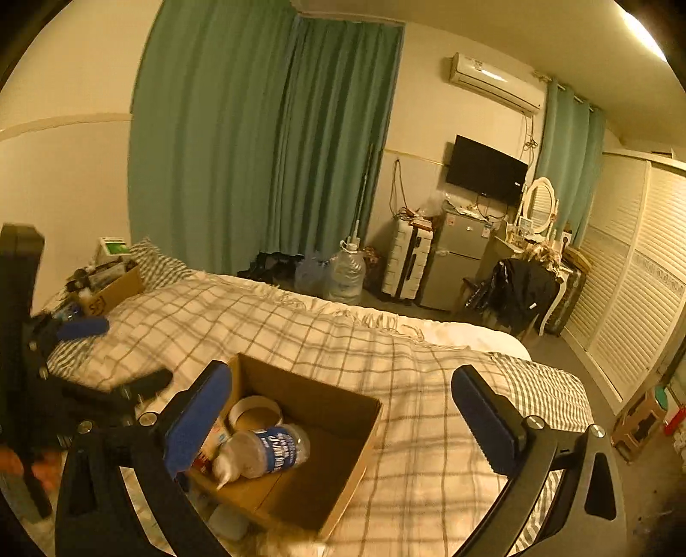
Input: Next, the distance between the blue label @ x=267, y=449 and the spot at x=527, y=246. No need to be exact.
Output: Approx. 8ft
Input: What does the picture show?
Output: A bedroom with an open box of items on a plaid-covered bed, seen between black gripper jaws, with curtains, a wall-mounted screen and an air conditioner behind.
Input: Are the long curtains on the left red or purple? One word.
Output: Green
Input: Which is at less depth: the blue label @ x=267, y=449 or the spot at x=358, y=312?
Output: The blue label @ x=267, y=449
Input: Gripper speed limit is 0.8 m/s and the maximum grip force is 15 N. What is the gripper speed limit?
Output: 0.8 m/s
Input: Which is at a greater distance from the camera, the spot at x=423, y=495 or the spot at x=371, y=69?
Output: The spot at x=371, y=69
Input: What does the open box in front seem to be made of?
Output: Brown cardboard
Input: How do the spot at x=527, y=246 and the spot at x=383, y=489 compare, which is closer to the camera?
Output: The spot at x=383, y=489
